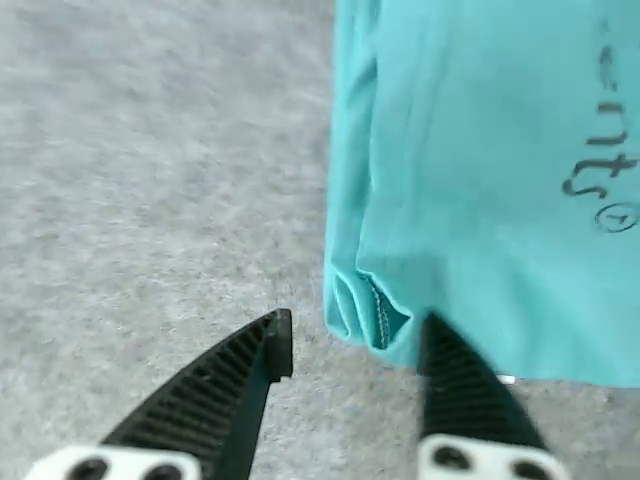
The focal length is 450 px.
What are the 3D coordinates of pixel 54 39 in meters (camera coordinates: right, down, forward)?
(-0.075, -0.058, 0.134)

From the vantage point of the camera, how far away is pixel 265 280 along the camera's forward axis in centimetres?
16.9

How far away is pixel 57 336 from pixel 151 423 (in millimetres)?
118

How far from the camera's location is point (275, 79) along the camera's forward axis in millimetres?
138

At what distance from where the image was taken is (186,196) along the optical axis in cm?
15.5

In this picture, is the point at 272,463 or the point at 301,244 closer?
the point at 301,244

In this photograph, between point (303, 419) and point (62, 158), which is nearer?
point (62, 158)

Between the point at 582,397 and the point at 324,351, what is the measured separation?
112 millimetres

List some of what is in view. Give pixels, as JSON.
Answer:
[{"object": "teal shirt", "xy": [480, 170]}]

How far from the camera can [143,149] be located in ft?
0.485

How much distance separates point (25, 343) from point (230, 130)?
12.1 cm

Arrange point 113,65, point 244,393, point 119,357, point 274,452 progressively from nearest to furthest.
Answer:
point 244,393, point 113,65, point 119,357, point 274,452

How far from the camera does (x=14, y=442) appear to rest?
0.671ft

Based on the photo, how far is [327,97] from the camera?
14.0 centimetres

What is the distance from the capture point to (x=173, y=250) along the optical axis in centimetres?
16.4

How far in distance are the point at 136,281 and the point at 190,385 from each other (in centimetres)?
8.6

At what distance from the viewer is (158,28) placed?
13.2 cm

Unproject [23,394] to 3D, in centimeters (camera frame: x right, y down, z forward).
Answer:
(-12.1, 6.7, 19.2)
